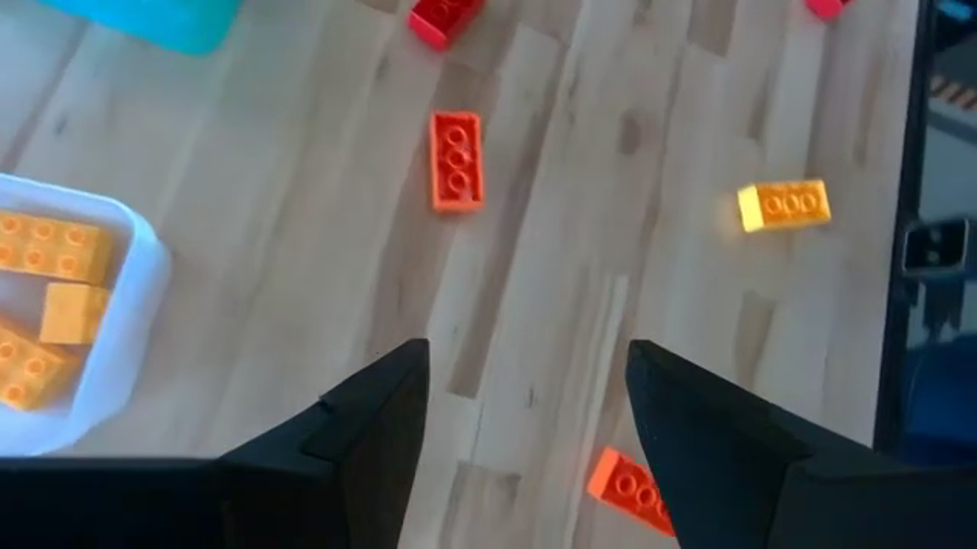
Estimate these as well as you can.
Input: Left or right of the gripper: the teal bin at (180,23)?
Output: left
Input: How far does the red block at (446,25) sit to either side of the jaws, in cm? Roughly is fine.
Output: 4 to the left
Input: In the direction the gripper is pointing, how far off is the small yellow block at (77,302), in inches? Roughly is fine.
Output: 6
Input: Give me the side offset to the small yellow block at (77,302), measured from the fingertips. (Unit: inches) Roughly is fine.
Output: 9 to the left
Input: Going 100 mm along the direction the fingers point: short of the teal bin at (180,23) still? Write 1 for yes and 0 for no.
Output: 1
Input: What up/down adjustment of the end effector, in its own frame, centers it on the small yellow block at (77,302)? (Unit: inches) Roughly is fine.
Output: 2 down
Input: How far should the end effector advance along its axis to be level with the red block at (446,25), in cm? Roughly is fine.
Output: 29
